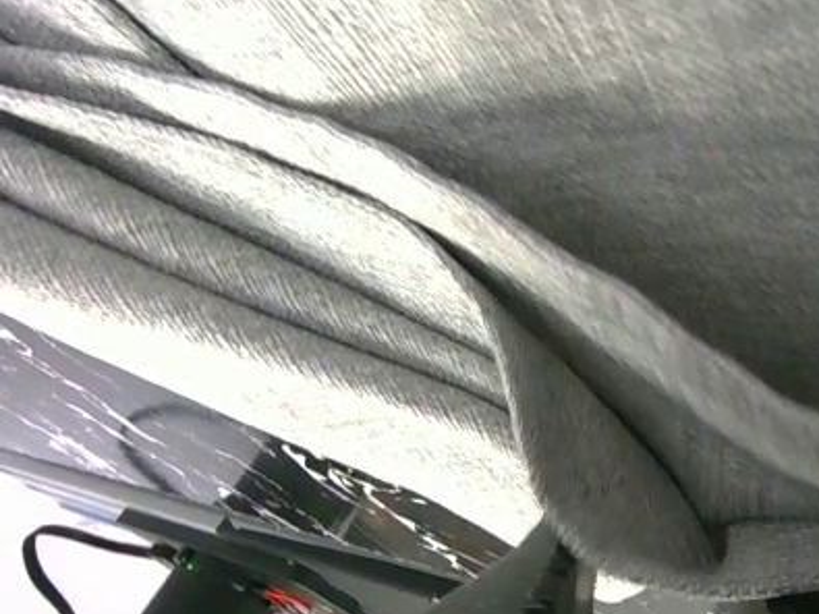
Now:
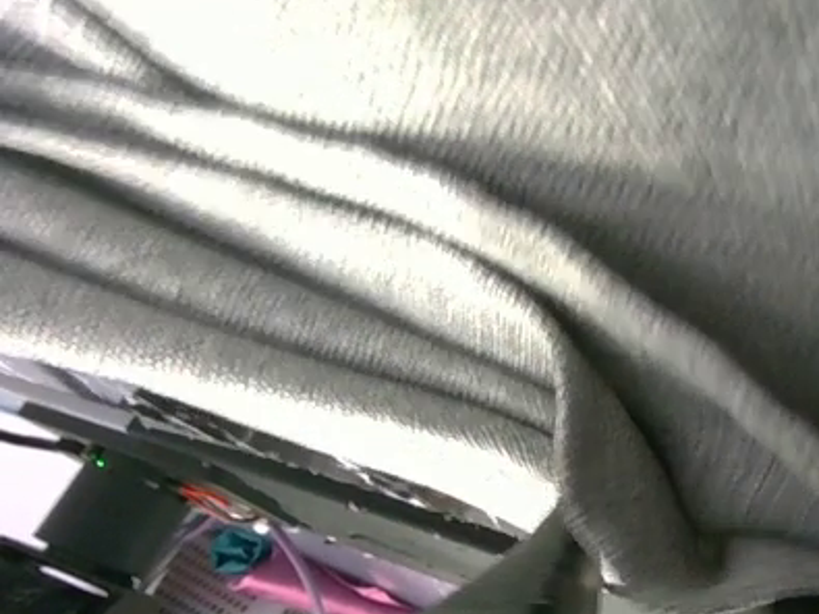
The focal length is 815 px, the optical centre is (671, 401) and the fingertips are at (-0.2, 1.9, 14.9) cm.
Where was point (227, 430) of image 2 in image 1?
[314, 516]
